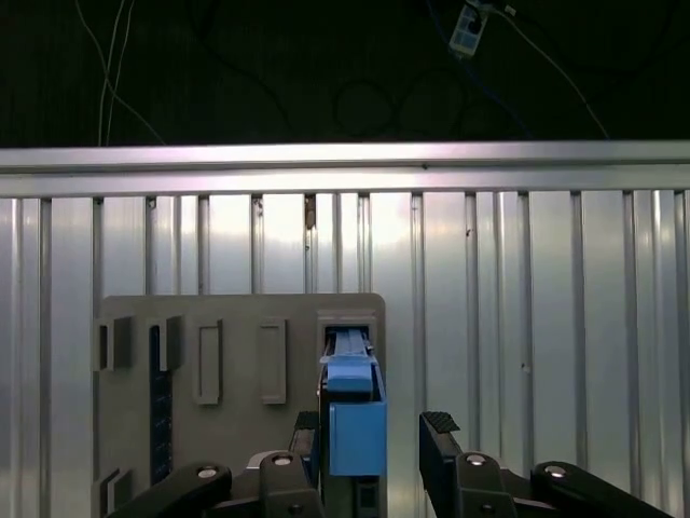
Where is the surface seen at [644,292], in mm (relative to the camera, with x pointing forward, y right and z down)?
(317, 226, 21)

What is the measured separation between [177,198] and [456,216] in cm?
21.0

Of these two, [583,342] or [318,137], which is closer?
[583,342]

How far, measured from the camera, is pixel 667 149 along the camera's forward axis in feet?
1.036

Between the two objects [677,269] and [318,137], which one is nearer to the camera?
[677,269]

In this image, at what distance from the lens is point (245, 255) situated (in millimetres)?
317

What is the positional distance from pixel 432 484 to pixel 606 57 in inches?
54.79

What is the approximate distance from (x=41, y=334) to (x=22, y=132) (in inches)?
45.14

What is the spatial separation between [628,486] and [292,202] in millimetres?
324

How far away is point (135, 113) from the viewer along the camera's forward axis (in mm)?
1156

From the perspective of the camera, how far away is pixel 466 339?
0.316 m

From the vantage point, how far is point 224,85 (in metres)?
1.153

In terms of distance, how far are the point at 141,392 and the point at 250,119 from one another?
97.6 centimetres

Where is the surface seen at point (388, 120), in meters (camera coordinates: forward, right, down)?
(1.144, 0.122, -0.388)

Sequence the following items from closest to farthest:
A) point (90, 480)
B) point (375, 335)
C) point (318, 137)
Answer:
point (375, 335)
point (90, 480)
point (318, 137)

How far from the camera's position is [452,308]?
1.039 ft

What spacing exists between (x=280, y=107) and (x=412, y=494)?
1.049m

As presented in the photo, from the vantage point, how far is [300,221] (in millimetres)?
318

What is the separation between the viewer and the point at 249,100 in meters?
1.150

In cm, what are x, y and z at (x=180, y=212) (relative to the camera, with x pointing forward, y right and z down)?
(31.9, -12.2, -4.0)

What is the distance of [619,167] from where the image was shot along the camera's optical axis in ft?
1.044

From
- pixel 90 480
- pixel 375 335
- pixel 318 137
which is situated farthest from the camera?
pixel 318 137

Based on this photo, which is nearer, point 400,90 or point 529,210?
point 529,210
